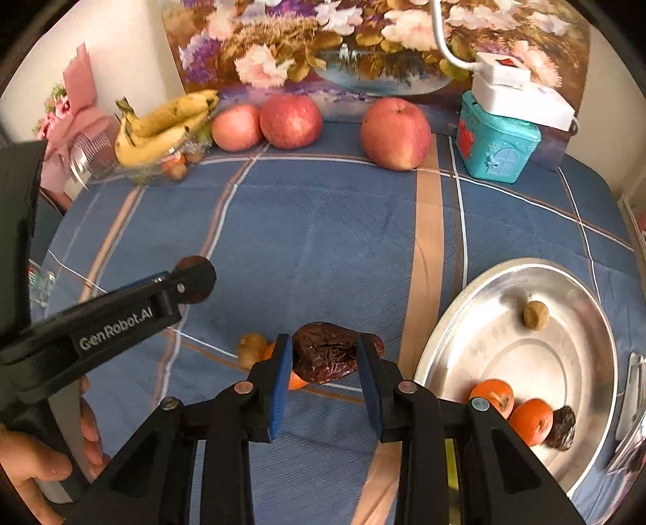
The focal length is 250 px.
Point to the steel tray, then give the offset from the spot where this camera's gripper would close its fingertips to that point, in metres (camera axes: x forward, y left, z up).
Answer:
[464,323], offset (0.027, -0.102, 0.003)

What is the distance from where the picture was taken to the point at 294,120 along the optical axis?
23.6 cm

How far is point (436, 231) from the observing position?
0.644 ft

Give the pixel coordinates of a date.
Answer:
(563, 428)

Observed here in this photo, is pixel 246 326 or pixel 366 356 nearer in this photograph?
pixel 366 356

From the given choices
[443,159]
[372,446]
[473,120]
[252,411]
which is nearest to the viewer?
[252,411]

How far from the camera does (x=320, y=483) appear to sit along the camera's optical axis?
13.7 centimetres

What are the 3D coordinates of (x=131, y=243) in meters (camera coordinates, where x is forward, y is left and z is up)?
(0.263, 0.261, 0.046)

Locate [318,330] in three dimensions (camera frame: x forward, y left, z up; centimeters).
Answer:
(13.1, 0.2, -2.8)

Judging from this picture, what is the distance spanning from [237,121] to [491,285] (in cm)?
32.3

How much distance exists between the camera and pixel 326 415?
160 millimetres

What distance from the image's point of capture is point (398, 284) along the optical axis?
0.611 ft

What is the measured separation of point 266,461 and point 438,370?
14.6 centimetres

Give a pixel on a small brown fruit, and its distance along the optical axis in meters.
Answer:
[250, 347], 0.167 meters

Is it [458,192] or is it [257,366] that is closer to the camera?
[257,366]

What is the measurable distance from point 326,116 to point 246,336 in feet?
0.962

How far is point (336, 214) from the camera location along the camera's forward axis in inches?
8.69

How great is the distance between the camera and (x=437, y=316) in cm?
17.2

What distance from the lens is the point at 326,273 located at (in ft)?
0.657

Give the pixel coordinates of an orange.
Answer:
(297,380)

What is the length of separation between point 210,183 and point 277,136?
0.334ft
